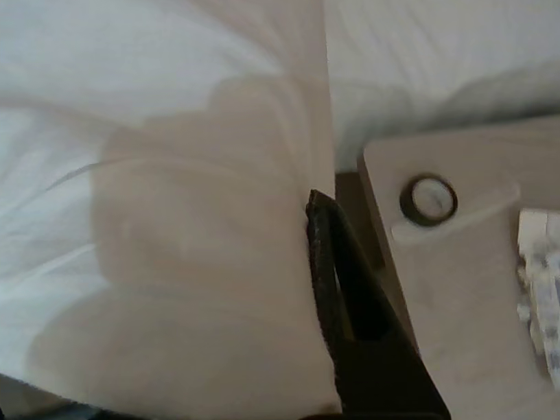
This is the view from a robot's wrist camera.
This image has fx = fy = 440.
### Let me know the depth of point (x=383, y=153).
48.9 cm.

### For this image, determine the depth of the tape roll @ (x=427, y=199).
46.6 cm.

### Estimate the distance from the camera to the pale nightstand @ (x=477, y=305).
45.8 cm.

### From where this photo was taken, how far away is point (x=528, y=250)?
47.6 cm.

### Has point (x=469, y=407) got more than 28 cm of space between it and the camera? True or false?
True.

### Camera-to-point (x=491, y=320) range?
45.6 cm.

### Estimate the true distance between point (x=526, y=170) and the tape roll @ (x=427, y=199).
14.9 cm.

